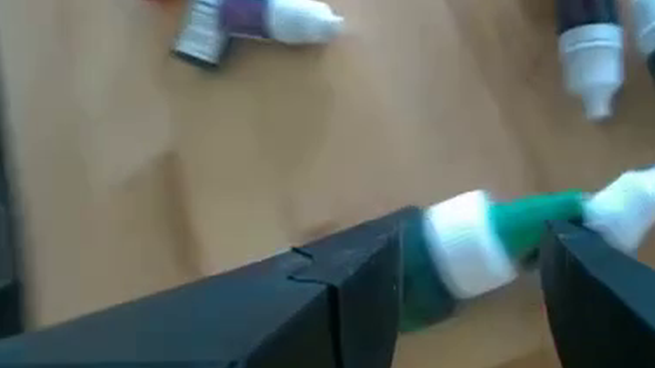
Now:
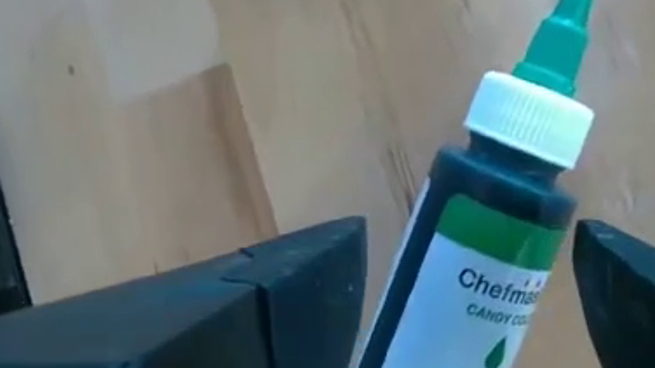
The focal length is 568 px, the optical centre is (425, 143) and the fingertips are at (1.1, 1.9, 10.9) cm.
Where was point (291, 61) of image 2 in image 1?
[219, 142]
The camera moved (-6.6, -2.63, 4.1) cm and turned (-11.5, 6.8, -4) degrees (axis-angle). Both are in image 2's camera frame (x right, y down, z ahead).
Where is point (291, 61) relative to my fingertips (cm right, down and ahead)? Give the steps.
Same point in image 1: (219, 142)
Lens distortion: small
Without the rotation = (219, 142) rotated by (11.5, -6.8, 4) degrees = (137, 5)
Shift in x = 137 - 291 = -154 px
Pixels from centre = 137 - 425 = -288 px
Depth = (focal length · move right - pixels from centre · move ahead) / shift = (568 · (-6.6) - (-288) · 4.1) / (-154) = (-3748.8 - (-1180.8)) / (-154) = -2568 / (-154) = 16.7 cm
Right of the camera = (x - centre x) · depth / focal length = (291 - 425) · 16.7 / 568 = -3.9 cm
Down from the camera = (y - centre y) · depth / focal length = (61 - 143) · 16.7 / 568 = -2.4 cm
Offset = (right, down, depth) - fingertips = (-3.9, -2.4, 16.7) - (1.1, 1.9, 10.9) = (-5.0, -4.3, 5.8) cm
Is that point where the fingertips would close? no
